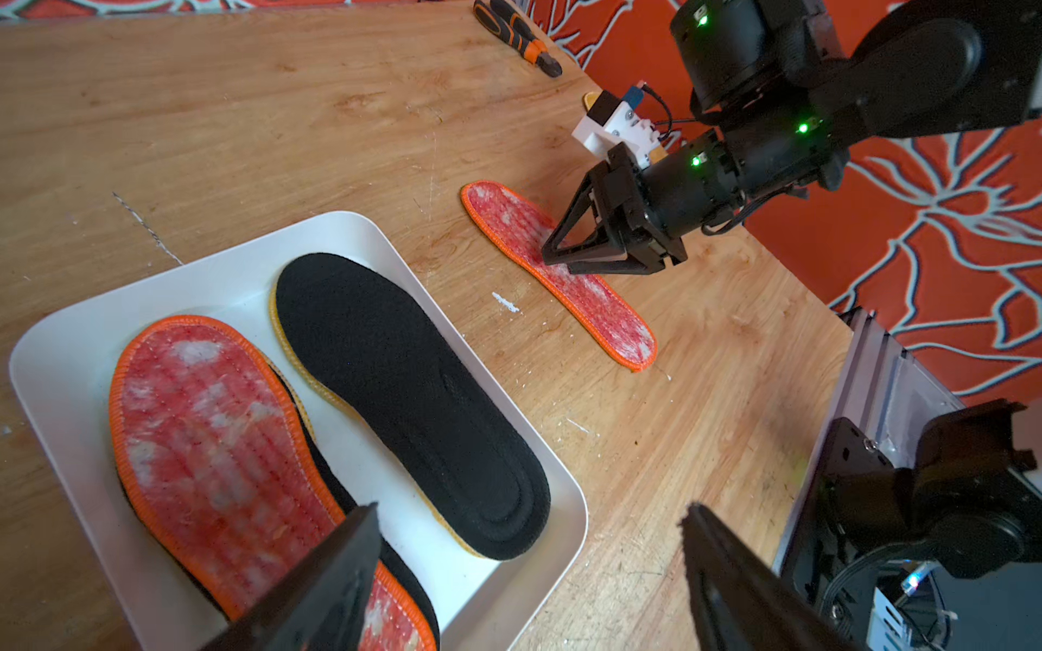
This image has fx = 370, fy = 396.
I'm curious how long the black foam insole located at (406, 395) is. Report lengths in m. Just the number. 0.234
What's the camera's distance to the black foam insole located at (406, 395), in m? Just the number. 0.235
